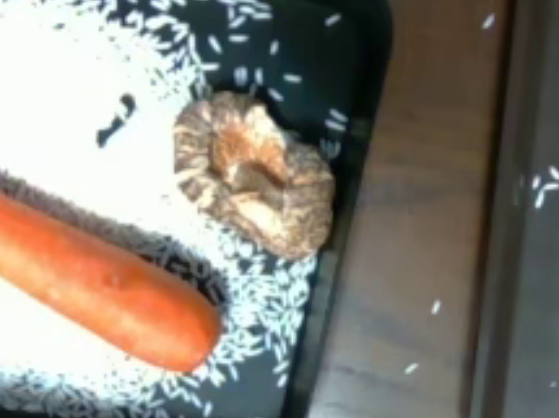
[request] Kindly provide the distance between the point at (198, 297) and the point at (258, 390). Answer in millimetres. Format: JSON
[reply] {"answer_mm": 43}
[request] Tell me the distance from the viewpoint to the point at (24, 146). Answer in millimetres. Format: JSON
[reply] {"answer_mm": 320}
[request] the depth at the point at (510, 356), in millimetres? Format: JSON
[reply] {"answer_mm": 305}
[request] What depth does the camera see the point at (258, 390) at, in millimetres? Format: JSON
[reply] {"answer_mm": 313}
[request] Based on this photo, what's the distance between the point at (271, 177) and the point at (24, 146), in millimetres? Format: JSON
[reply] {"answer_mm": 89}
